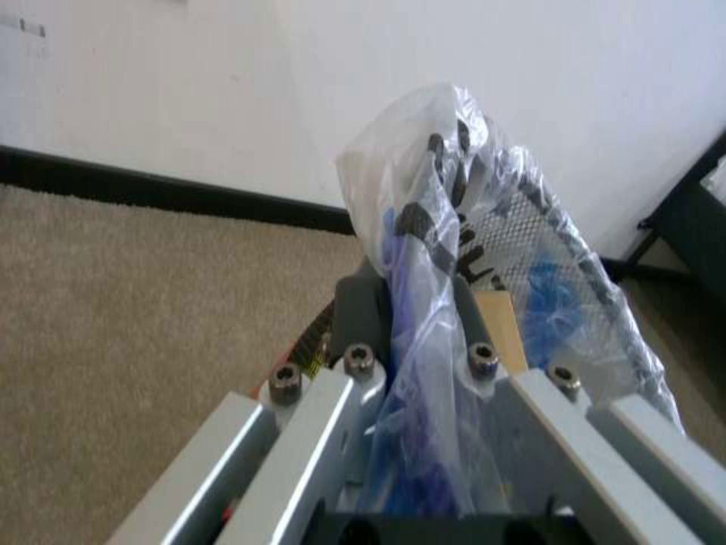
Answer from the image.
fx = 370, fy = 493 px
From the lens, the spot at pixel (93, 266) is about 54.5 centimeters away.
The segment joining the spot at pixel (161, 459) and the spot at pixel (159, 263) has a length of 25.0 centimeters.
Between the spot at pixel (100, 449) and the spot at pixel (159, 263), the one more in the foreground is the spot at pixel (100, 449).
Comparing the spot at pixel (584, 343) and the spot at pixel (143, 68), the smaller distance from the camera belongs to the spot at pixel (584, 343).
Between the spot at pixel (258, 342) and the spot at pixel (161, 459), the lens is nearest to the spot at pixel (161, 459).
